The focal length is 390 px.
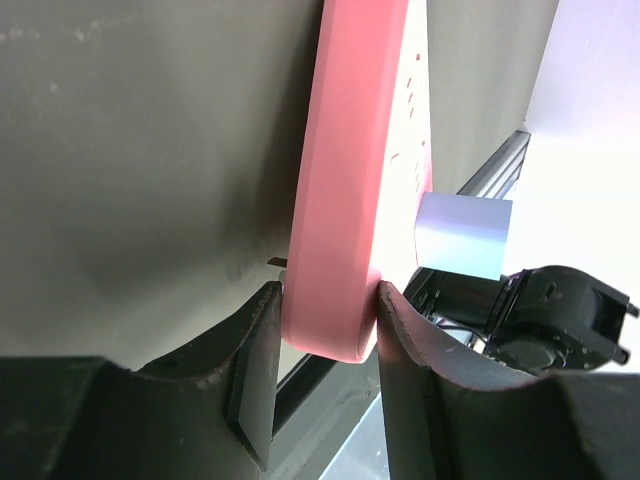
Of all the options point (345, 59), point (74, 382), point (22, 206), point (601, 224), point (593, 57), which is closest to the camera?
point (74, 382)

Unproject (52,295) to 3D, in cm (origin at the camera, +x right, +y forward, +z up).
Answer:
(-7.1, 10.0, -1.4)

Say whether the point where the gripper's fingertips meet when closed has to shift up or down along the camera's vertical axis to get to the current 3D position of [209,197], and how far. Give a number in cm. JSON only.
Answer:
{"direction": "up", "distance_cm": 3.4}

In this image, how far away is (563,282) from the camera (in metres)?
0.323

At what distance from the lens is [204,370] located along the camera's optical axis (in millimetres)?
69

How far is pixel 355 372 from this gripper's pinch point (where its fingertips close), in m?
0.181

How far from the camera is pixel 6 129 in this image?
80mm

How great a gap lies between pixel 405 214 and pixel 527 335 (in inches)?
8.46

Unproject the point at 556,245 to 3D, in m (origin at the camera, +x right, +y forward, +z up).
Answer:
(0.373, 0.624, -0.008)

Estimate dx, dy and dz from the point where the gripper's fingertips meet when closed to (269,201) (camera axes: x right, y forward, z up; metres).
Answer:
(-0.023, 0.008, 0.035)

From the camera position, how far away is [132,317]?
0.124 m

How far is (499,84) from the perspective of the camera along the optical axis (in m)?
0.356

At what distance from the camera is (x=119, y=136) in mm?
100

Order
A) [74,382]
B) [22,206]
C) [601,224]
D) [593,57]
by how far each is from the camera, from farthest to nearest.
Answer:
1. [601,224]
2. [593,57]
3. [22,206]
4. [74,382]

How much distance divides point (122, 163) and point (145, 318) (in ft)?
0.173

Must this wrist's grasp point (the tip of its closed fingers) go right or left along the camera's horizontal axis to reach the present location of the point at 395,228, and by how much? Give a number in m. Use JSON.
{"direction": "right", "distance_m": 0.027}

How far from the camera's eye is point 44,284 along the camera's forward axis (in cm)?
9.8

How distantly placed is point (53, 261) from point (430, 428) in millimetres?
96

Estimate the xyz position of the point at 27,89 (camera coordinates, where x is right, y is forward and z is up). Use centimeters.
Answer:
(-6.2, 8.1, 3.2)

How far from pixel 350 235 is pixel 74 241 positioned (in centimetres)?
7.9

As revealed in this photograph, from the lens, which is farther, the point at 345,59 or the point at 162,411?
the point at 345,59

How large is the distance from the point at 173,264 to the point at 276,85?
71 millimetres

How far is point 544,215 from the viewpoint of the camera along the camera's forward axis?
2.004 feet

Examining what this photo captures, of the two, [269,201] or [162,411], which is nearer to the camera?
[162,411]

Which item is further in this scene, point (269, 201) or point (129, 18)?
point (269, 201)

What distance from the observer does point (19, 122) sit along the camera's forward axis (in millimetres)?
82

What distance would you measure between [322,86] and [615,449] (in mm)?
124
